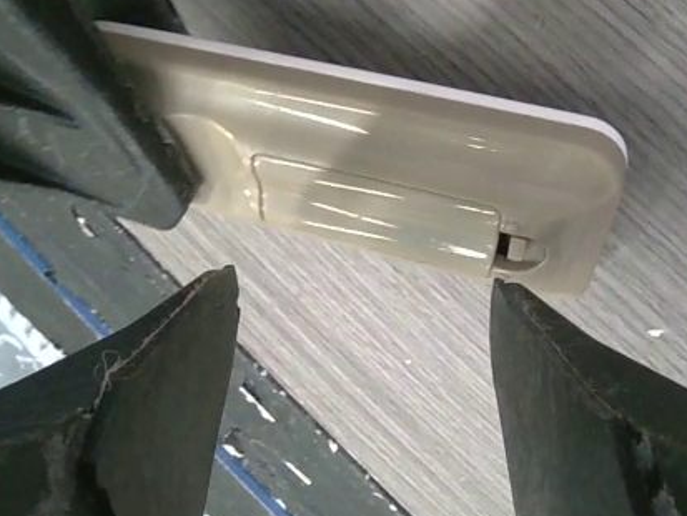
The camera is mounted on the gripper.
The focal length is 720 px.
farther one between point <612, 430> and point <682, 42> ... point <682, 42>
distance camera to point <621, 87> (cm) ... 15
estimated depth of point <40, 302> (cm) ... 33
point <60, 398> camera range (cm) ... 8
